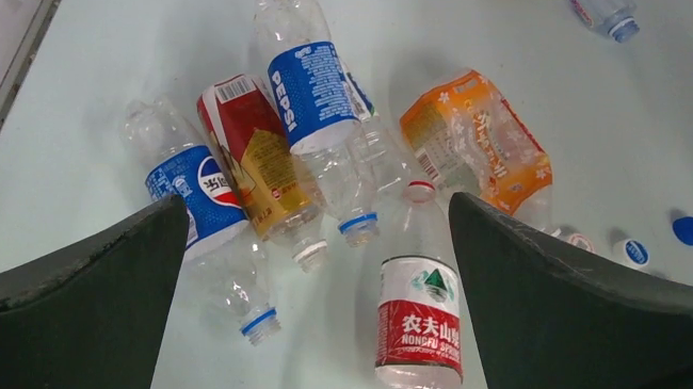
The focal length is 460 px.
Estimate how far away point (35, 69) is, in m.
0.46
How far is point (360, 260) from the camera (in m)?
0.42
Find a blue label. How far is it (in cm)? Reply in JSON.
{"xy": [303, 70], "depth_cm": 37.4}
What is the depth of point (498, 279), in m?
0.10
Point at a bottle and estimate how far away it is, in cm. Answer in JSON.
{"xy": [168, 148], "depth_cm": 38.7}
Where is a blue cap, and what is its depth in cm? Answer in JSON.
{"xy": [689, 230], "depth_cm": 48.7}
